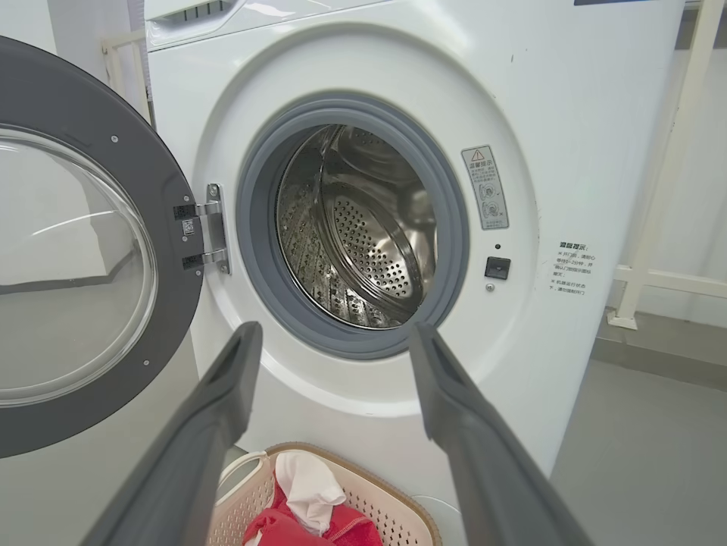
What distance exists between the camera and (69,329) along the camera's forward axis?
0.430 meters

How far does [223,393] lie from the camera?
0.080 meters

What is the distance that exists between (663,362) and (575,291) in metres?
0.988

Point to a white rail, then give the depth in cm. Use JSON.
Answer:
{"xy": [674, 152], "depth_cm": 106.4}

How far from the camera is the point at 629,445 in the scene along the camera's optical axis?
0.835 metres

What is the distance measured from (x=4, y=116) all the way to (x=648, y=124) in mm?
599

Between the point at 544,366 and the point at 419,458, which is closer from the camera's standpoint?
the point at 544,366

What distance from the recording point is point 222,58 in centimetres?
48.0

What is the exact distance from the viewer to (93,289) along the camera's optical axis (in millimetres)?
445

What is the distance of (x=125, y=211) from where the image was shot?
457 millimetres

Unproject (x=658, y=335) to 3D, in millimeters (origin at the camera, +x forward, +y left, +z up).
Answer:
(1178, -882, -190)

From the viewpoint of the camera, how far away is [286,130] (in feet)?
1.589

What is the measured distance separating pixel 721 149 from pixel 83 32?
93.41 inches

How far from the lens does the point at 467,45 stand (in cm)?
35.8

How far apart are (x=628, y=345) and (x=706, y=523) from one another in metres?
0.545

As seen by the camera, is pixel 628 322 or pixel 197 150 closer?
pixel 197 150

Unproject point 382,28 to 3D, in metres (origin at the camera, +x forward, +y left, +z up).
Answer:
(0.388, -0.017, 0.241)

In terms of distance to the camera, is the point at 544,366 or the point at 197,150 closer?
the point at 544,366
